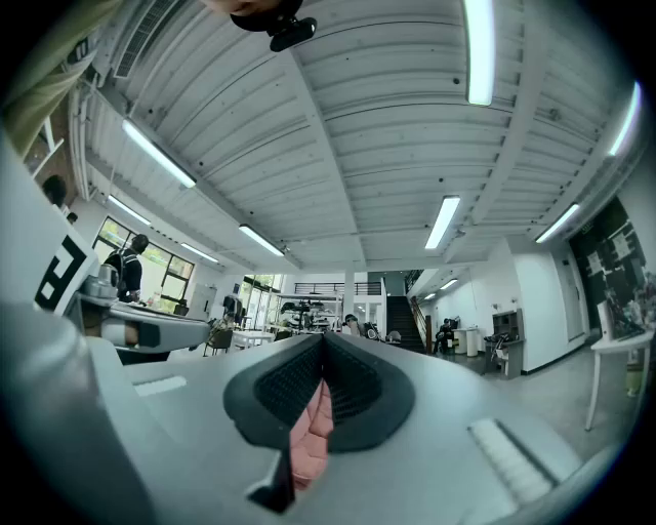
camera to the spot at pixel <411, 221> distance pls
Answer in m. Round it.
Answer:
Estimated at 2.36 m.
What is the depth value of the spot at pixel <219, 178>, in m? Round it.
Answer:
Close to 1.78 m.
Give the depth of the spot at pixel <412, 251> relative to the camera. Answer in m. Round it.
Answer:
Its depth is about 3.27 m.
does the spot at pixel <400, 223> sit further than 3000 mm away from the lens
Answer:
no
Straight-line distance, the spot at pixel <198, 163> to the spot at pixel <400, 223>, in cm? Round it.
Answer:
~313 cm
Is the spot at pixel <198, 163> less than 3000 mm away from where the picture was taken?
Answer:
yes
